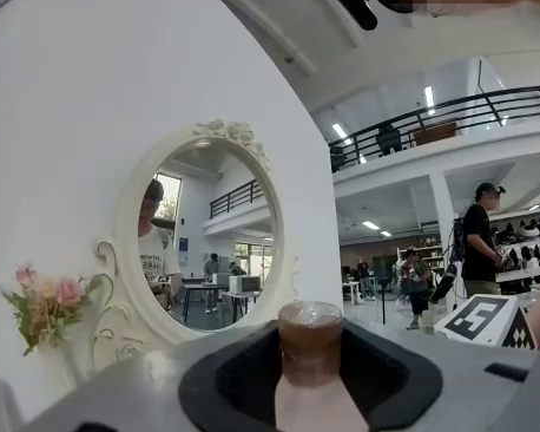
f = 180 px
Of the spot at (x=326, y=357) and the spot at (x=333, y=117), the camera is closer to the spot at (x=326, y=357).
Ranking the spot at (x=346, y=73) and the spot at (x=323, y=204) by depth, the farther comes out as the spot at (x=346, y=73).
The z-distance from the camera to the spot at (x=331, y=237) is 1.04 m.
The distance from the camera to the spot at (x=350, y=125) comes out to 4.38 m.
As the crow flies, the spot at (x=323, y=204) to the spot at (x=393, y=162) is 2.34 m.
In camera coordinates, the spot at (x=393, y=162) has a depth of 2.45 m.
